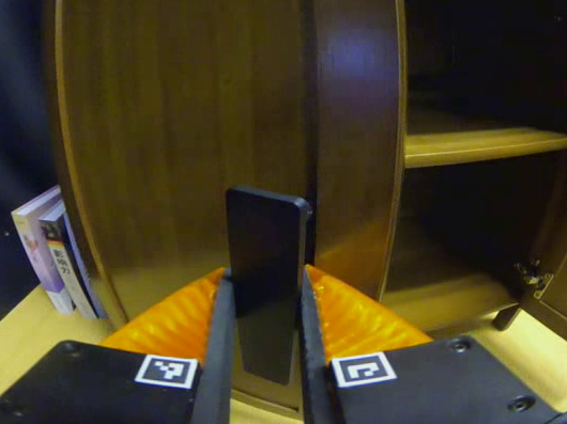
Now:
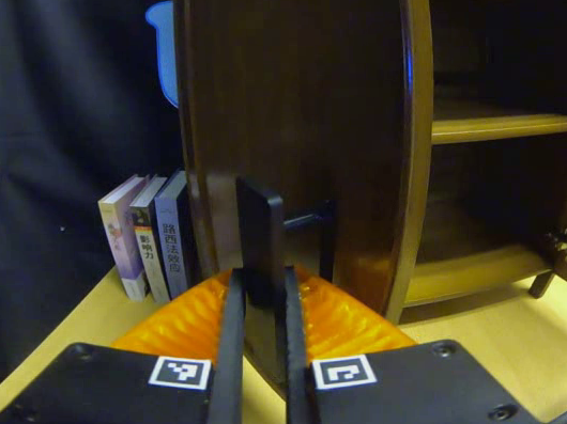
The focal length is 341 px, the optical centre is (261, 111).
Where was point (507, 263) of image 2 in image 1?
[469, 295]
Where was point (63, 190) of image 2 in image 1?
[5, 195]
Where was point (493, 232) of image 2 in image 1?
[454, 259]
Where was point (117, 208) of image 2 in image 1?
[29, 220]
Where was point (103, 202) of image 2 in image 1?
[16, 213]
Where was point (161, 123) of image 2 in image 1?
hidden
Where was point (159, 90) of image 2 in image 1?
hidden
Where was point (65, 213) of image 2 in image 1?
[7, 219]
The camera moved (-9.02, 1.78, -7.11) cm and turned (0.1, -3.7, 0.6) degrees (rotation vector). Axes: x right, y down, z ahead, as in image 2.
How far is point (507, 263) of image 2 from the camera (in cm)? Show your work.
In image 1: (469, 295)
Lens distortion: too large to triangulate
Depth: about 41.1 cm
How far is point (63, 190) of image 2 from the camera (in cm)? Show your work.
In image 1: (5, 195)
Lens distortion: too large to triangulate
Depth: about 80.1 cm
